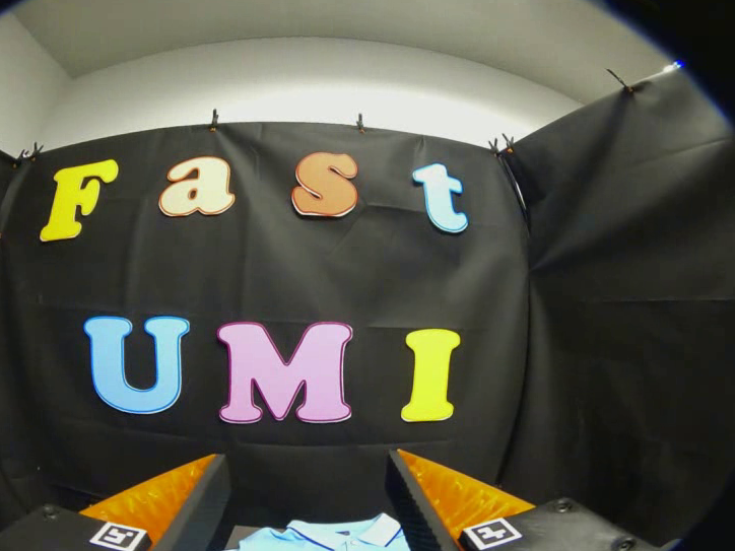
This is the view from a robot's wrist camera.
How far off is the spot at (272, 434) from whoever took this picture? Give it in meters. 0.735
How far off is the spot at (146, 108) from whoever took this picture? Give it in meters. 0.940
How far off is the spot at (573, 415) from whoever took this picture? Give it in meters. 0.722
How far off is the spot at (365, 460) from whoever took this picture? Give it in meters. 0.768
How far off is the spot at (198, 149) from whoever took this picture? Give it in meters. 0.906
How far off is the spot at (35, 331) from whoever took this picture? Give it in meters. 0.597
